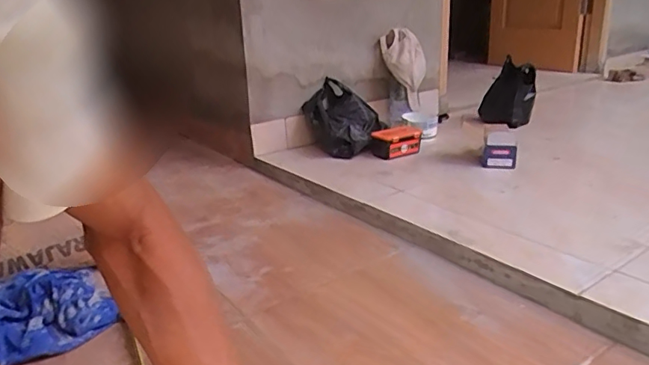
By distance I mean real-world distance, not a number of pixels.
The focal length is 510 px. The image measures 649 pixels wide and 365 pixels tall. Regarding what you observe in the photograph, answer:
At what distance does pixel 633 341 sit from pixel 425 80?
4.759 feet

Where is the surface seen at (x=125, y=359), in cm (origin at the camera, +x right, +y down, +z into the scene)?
(-29.1, 25.8, 74.6)

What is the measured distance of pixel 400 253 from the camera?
40.71 inches

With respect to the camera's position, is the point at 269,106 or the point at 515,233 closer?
the point at 515,233

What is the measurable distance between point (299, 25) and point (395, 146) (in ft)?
1.560

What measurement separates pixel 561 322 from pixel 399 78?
108.8cm

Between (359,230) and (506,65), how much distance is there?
107.6 centimetres

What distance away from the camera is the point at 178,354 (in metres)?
0.397

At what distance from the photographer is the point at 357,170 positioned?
4.672 feet

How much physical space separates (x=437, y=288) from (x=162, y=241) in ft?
2.007

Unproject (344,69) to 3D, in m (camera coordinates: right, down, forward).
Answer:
(0.065, -0.370, 1.668)

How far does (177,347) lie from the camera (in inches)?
15.60

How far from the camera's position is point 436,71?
1.991m

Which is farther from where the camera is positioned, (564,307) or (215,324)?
(564,307)

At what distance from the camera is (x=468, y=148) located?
160.7 cm

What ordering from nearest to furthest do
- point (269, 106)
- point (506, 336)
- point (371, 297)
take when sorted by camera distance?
1. point (506, 336)
2. point (371, 297)
3. point (269, 106)

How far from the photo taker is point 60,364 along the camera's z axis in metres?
0.731

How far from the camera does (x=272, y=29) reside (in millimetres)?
1485

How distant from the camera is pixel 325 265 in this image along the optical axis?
1007 mm

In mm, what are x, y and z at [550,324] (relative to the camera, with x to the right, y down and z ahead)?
(352, 221, 794)

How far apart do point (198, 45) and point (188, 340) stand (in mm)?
1358

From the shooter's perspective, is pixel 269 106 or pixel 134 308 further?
pixel 269 106

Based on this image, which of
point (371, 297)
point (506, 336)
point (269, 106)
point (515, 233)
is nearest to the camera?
point (506, 336)
